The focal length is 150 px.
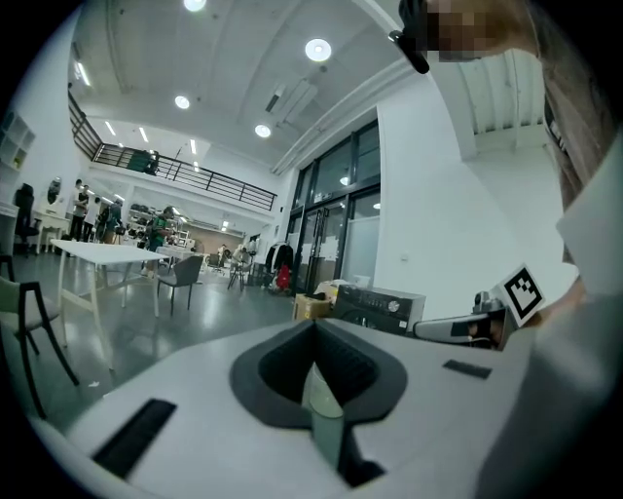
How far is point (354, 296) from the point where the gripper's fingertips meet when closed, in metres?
1.020

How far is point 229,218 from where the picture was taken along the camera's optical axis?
212.09 inches

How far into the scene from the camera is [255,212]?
5.402 metres

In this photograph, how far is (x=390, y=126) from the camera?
78.73 inches

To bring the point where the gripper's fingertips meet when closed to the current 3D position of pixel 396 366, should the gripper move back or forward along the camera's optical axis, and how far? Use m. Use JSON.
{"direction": "back", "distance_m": 0.064}

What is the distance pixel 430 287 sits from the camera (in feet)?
4.198

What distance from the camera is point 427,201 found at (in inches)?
56.74

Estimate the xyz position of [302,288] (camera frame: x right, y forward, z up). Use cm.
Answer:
(-24.9, 368.8, -106.5)

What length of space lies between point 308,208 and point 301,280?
80.93 inches

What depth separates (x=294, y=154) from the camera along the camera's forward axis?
15.820 ft

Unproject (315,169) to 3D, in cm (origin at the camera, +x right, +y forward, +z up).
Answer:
(13.3, 456.8, 263.6)

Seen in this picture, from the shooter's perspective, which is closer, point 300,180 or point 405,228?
point 405,228

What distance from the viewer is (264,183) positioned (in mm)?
5699

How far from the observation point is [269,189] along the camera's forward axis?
582.0 cm

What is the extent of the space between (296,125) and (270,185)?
2.655 meters

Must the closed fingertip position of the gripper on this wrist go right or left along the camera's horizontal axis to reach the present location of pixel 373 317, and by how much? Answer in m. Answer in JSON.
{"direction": "right", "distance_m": 0.399}

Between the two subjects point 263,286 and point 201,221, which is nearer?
point 263,286

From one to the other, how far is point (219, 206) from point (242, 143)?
8.513 feet

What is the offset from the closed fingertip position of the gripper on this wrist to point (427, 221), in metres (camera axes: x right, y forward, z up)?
(1.328, 1.312, 0.353)

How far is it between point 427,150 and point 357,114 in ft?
7.920

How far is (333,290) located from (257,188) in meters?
5.243

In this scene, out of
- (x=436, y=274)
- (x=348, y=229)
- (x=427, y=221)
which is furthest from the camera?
(x=348, y=229)

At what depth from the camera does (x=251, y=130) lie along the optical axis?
4.133 meters

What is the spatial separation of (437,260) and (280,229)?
442.1 centimetres

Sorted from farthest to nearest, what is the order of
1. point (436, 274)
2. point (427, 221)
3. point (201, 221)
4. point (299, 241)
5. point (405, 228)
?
point (201, 221)
point (299, 241)
point (405, 228)
point (427, 221)
point (436, 274)

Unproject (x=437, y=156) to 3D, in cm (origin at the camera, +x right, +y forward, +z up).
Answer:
(160.3, 134.6, 116.7)

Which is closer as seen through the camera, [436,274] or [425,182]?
[436,274]
